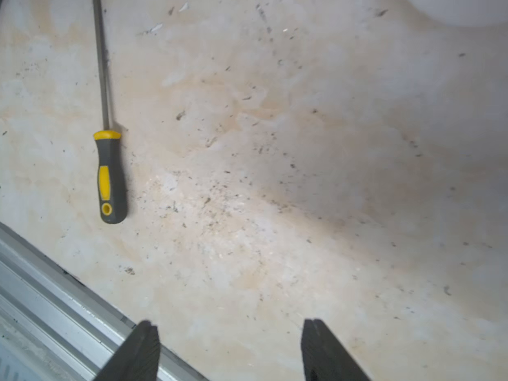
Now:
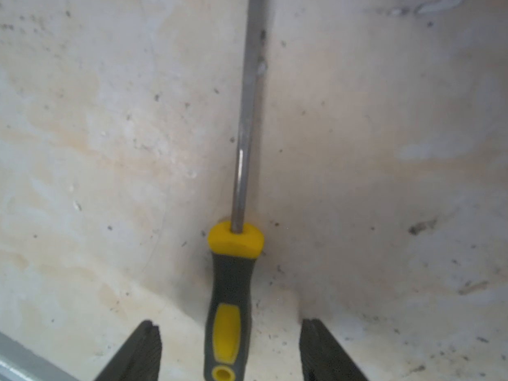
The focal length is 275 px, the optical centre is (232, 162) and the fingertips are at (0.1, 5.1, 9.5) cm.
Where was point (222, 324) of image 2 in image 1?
[102, 177]
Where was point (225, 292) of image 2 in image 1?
[102, 160]
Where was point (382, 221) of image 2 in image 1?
[165, 117]
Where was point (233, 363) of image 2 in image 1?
[109, 199]
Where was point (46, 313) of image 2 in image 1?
[38, 213]
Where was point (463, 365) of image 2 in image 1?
[226, 191]
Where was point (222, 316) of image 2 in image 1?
[102, 172]
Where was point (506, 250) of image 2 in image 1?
[215, 118]
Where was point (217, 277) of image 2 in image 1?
[99, 153]
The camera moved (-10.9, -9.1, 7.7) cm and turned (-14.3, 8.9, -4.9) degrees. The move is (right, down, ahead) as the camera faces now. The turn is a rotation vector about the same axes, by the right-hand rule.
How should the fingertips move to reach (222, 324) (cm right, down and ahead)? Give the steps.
In image 1: (102, 177)
Lens distortion: small
Corrected for the turn = (102, 177) rotated by (14.3, -8.9, 4.9) degrees = (43, 91)
Shift in y = 91 − 324 = -233 px
Pixels from centre = 91 − 162 = -71 px
Depth = (focal length × move down − pixels from centre × move ahead) ÷ shift = (275 × (-9.1) − (-71) × 7.7) ÷ (-233) = (-2502.5 − (-546.7)) ÷ (-233) = -1955.8 ÷ (-233) = 8.4 cm
Right of the camera ≈ -0.3 cm
Down from the camera ≈ 4.6 cm
Offset = (right, down, depth) − fingertips = (-0.3, 4.6, 8.4) − (0.1, 5.1, 9.5) = (-0.4, -0.5, -1.1) cm
Between the fingers? yes
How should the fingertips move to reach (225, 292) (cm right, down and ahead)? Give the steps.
In image 1: (102, 160)
Lens distortion: small
Corrected for the turn = (102, 160) rotated by (14.3, -8.9, 4.9) degrees = (42, 71)
Shift in y = 71 − 292 = -221 px
Pixels from centre = 71 − 162 = -91 px
Depth = (focal length × move down − pixels from centre × move ahead) ÷ shift = (275 × (-9.1) − (-91) × 7.7) ÷ (-221) = (-2502.5 − (-700.7)) ÷ (-221) = -1801.8 ÷ (-221) = 8.2 cm
Right of the camera ≈ -0.2 cm
Down from the camera ≈ 3.6 cm
Offset = (right, down, depth) − fingertips = (-0.2, 3.6, 8.2) − (0.1, 5.1, 9.5) = (-0.3, -1.5, -1.3) cm
Between the fingers? no
